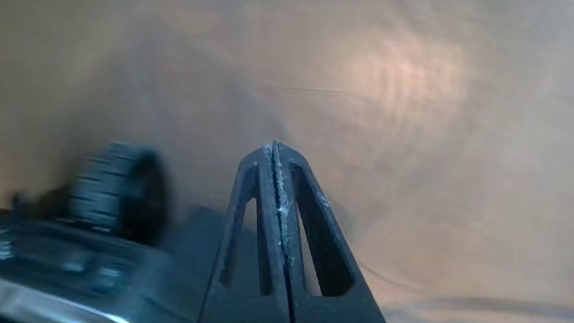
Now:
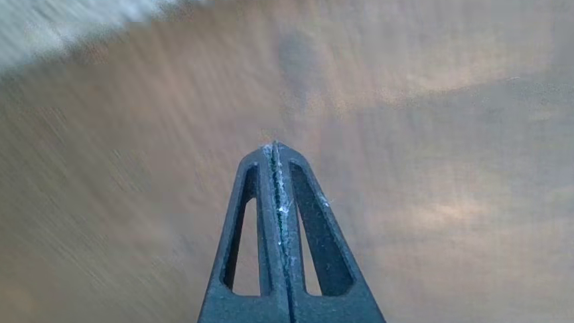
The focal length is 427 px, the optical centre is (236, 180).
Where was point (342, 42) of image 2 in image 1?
out of view
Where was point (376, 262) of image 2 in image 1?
[241, 27]
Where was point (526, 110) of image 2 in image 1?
out of view
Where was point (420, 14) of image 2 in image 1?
out of view
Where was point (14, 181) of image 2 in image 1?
out of view
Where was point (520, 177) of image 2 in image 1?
out of view
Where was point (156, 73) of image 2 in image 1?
out of view
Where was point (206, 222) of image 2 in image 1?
out of view
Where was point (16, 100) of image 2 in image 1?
out of view
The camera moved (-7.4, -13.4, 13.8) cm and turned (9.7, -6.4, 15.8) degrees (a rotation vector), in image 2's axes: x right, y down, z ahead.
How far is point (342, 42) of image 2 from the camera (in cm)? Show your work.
Match in image 1: out of view, so can't triangulate
Depth by eye ≈ 19.7 cm
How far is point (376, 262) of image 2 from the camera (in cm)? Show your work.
Match in image 1: (241, 27)
Lens distortion: small
With the camera's turn undone = (241, 27) rotated by (-9.7, 6.4, -15.8) degrees = (257, 101)
Disparity in y = 101 − 262 = -161 px
Pixels from centre = 101 − 180 = -79 px
Depth = (focal length × move down − pixels from centre × move ahead) / disparity = (427 × (-13.4) − (-79) × 13.8) / (-161) = (-5721.8 − (-1090.2)) / (-161) = -4631.6 / (-161) = 28.8 cm
